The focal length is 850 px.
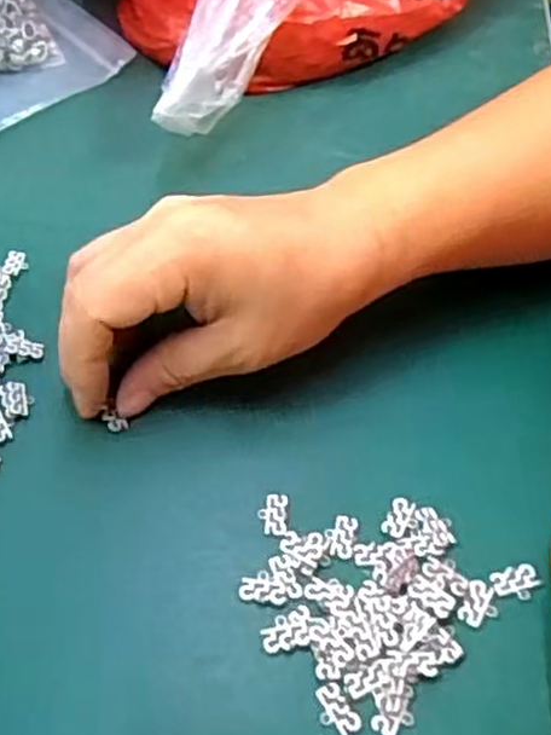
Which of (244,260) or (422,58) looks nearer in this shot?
(244,260)

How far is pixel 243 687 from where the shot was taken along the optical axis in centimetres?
28.0

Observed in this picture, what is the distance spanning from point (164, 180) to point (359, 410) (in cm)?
14.8

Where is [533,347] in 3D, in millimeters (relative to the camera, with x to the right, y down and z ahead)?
(99, -9, 349)

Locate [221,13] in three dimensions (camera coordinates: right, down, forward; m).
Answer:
(-0.024, -0.158, 0.364)

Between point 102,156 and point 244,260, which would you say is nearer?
point 244,260

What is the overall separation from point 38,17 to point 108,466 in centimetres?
27.2

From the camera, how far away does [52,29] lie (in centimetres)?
44.9

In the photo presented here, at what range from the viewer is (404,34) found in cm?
43.0

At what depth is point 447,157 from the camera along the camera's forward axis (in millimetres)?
317

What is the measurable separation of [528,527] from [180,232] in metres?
0.156

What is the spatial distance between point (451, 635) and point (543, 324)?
0.432ft

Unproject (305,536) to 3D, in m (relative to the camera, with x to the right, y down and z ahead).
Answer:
(0.009, 0.057, 0.305)

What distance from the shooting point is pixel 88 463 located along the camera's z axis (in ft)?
1.033

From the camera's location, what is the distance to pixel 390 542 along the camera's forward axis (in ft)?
1.004

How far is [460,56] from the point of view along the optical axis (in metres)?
0.445

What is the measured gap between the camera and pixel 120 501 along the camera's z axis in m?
0.309

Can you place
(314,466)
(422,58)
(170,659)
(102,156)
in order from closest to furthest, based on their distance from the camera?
(170,659) < (314,466) < (102,156) < (422,58)

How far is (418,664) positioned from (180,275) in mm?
144

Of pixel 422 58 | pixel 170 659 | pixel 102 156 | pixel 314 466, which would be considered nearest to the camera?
pixel 170 659

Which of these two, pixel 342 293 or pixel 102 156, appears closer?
pixel 342 293

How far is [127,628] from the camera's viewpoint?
0.943 feet

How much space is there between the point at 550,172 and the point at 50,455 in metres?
0.208
